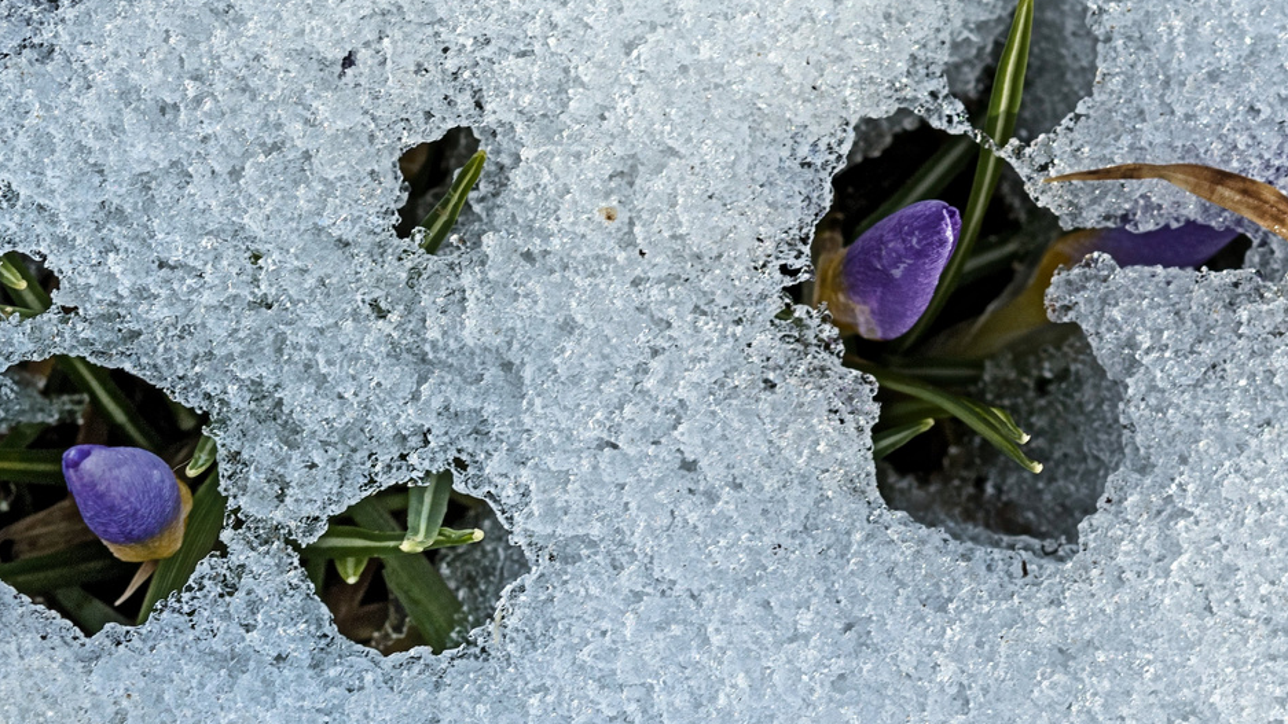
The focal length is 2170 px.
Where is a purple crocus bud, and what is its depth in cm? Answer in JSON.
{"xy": [1166, 245], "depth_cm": 35.9}
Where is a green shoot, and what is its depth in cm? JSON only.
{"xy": [990, 158], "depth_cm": 37.5}
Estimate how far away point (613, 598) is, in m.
0.352
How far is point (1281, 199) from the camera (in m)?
0.346
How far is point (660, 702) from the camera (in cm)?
35.3
